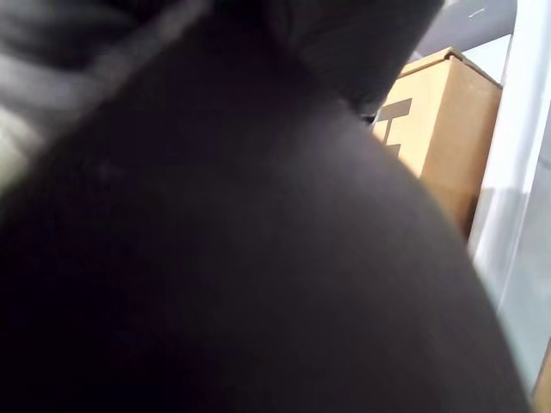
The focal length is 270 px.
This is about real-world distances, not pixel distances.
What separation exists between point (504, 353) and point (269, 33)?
0.102 meters

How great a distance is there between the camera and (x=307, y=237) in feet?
0.203

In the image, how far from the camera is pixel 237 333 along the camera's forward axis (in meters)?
0.053

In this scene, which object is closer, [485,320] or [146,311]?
[146,311]

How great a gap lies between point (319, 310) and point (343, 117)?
0.053m

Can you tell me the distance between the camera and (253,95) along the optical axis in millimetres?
61

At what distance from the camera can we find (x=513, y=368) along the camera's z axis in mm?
74

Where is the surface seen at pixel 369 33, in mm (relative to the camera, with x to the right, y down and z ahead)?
(25, -44, 63)

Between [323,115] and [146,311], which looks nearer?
[146,311]

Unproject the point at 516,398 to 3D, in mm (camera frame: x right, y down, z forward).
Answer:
(71, 49, 73)

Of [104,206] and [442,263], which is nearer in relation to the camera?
[104,206]

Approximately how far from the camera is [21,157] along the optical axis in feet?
0.166

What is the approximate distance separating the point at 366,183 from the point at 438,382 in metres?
0.053

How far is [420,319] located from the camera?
6.9 centimetres

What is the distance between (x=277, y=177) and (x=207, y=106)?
2.1 centimetres

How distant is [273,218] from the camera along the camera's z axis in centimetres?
6.0

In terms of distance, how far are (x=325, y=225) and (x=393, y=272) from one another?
0.081ft

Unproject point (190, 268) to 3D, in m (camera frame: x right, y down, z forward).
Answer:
(-0.014, 0.009, 0.052)

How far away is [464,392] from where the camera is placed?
6.9 centimetres

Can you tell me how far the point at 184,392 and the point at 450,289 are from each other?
0.074m

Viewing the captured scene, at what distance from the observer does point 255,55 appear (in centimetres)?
6.2
